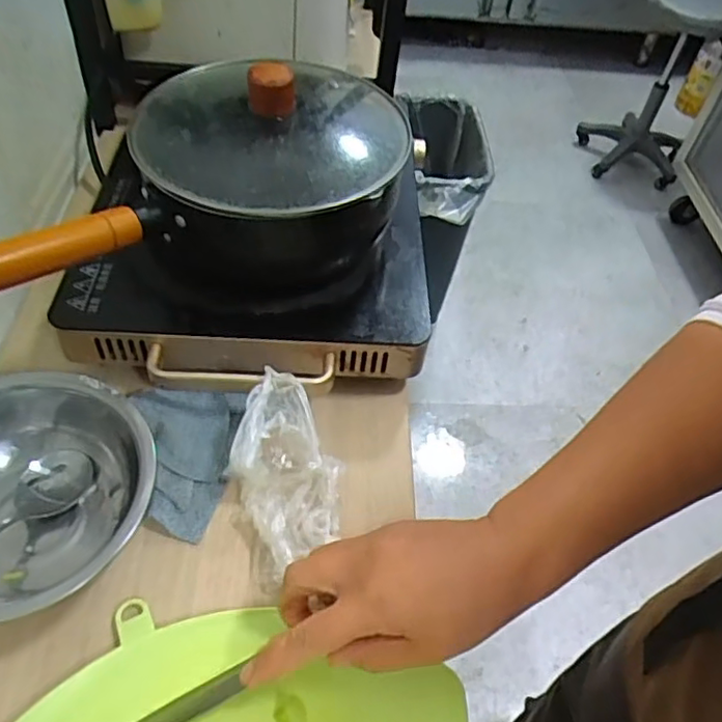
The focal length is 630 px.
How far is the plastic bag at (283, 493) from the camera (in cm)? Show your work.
Edges: (266, 367), (323, 545)
Physical size ≈ 12.6 cm
Size in pixels = √((323 − 266)² + (545 − 367)²) = 187 px
Depth = focal length × physical size / size in pixels = 630 × 12.6 / 187 = 42.4 cm
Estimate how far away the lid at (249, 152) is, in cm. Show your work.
Edges: (128, 139), (412, 139)
Physical size ≈ 21.1 cm
Size in pixels = 412 − 128 = 284 px
Depth = focal length × physical size / size in pixels = 630 × 21.1 / 284 = 46.8 cm
